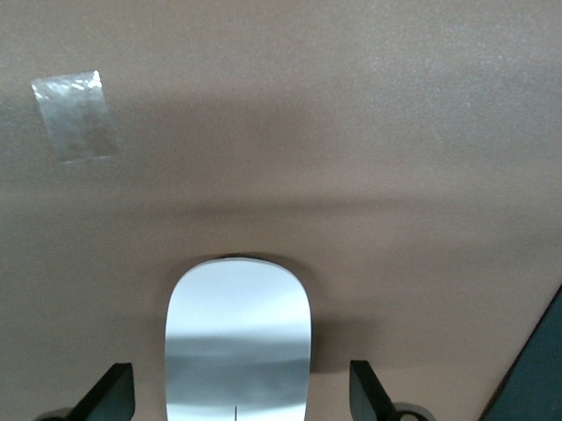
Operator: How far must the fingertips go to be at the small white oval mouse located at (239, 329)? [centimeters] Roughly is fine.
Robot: Something like 3 cm.
